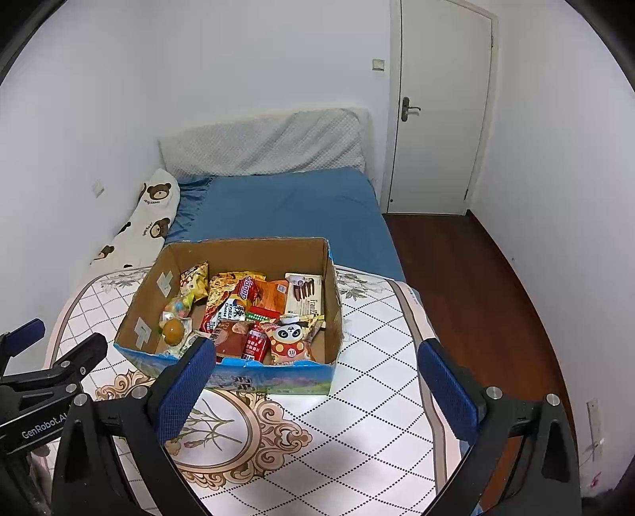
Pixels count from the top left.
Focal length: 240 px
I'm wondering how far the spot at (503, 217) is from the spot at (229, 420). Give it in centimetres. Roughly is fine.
261 centimetres
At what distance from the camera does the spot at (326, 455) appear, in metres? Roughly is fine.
0.28 metres
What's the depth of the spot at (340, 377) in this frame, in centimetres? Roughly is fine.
37 centimetres
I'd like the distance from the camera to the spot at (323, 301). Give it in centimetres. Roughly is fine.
49 centimetres
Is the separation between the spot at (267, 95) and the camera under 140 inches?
Yes
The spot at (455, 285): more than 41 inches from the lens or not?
Yes
